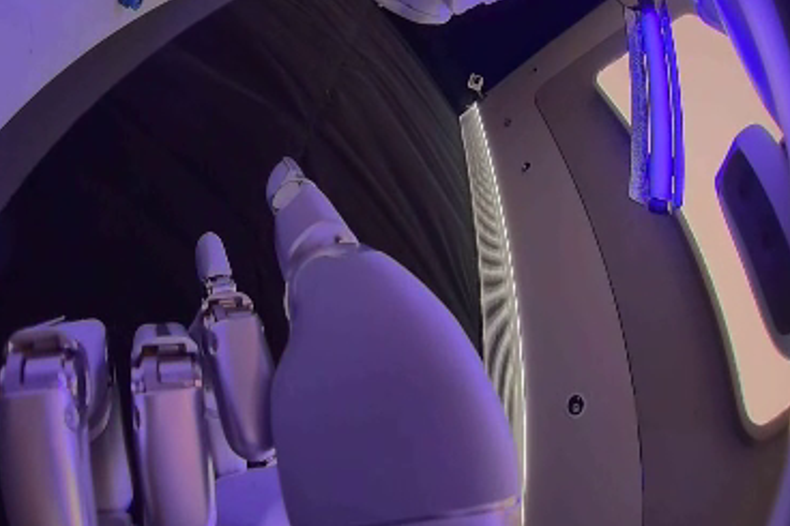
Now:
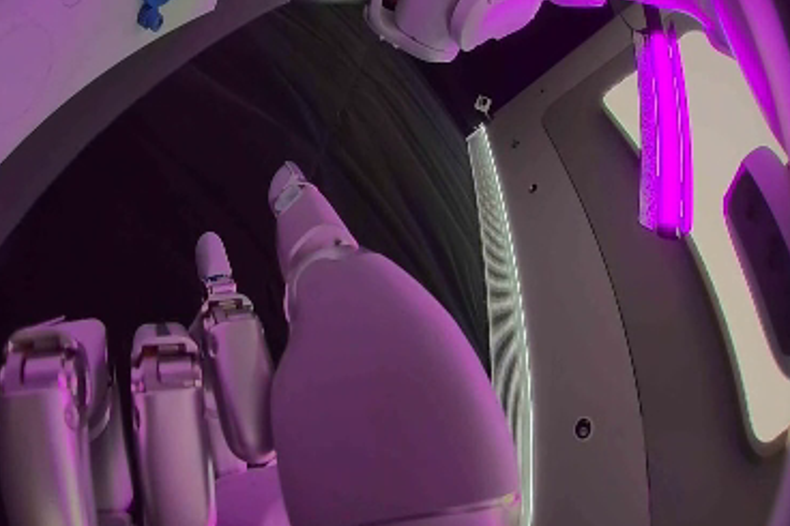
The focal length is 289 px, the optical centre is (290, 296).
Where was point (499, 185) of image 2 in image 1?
[492, 167]
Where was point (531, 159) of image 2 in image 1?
[524, 139]
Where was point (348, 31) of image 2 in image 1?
[337, 7]
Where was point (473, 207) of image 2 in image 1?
[466, 186]
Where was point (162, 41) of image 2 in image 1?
[143, 20]
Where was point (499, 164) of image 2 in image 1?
[492, 145]
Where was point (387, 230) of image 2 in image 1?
[378, 208]
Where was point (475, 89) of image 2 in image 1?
[467, 67]
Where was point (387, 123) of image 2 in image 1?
[378, 101]
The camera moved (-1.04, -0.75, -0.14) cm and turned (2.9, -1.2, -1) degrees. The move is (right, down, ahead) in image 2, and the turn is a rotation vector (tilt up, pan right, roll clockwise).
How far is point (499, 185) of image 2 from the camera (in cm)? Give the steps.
In image 1: (492, 167)
Lens distortion: too large to triangulate
Estimated depth ~ 196.3 cm
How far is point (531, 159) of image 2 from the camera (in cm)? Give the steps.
In image 1: (524, 139)
Lens distortion: too large to triangulate
Estimated depth ~ 173.7 cm
